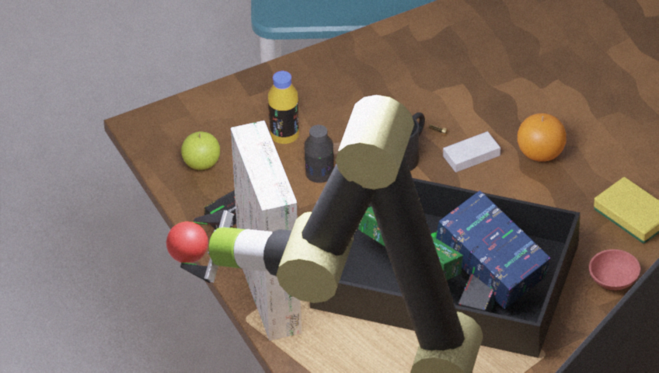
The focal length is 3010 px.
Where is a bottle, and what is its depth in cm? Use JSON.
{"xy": [319, 155], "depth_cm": 500.9}
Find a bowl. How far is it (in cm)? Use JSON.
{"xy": [614, 269], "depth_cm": 489.7}
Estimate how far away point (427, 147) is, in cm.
511.1
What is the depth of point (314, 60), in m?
5.271
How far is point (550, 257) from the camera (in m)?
4.918
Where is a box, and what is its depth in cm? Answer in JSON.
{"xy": [493, 249], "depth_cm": 480.3}
